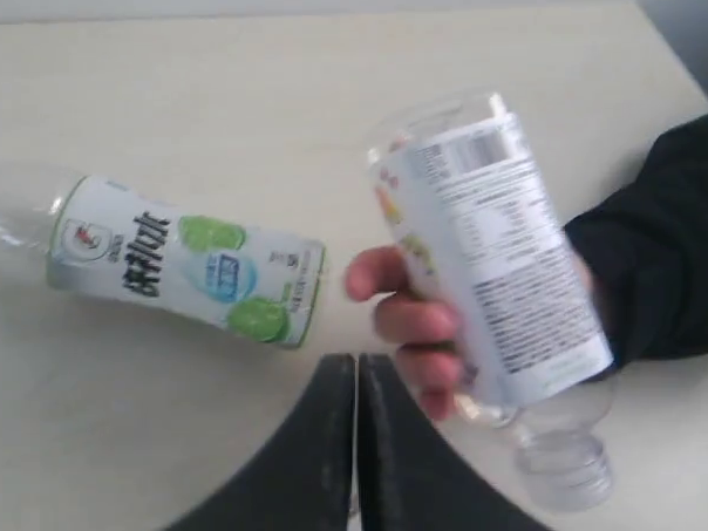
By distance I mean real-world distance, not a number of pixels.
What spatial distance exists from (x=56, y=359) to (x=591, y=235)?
1.057 feet

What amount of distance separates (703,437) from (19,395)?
456 mm

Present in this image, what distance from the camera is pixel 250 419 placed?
1.128ft

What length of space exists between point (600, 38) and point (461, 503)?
656 mm

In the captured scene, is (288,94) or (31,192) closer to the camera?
(31,192)

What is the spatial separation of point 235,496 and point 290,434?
1.7 cm

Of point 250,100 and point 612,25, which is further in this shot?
point 612,25

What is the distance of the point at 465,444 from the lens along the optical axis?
37.9 cm

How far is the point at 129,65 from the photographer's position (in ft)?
1.374

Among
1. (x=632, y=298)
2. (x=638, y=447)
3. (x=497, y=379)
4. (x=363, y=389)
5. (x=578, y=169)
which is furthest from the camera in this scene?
(x=578, y=169)

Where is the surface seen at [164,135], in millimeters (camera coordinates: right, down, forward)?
(-133, -91, 403)

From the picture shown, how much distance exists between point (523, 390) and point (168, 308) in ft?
0.642

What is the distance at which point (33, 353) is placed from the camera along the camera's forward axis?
1.059 feet

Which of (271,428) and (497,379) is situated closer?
(497,379)

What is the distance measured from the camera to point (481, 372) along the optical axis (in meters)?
0.223

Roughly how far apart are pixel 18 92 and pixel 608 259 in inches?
15.46

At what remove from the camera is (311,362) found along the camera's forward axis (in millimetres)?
369

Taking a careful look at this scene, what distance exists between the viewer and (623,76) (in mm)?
594

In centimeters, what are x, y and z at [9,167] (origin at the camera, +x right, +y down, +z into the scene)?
(-21.3, -6.1, 36.1)

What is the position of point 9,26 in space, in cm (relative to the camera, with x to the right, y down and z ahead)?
(-24.0, -16.7, 40.1)

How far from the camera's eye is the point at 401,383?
4.05 inches

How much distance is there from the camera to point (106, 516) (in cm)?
30.4

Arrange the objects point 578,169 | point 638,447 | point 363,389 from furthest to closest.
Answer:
point 578,169 → point 638,447 → point 363,389
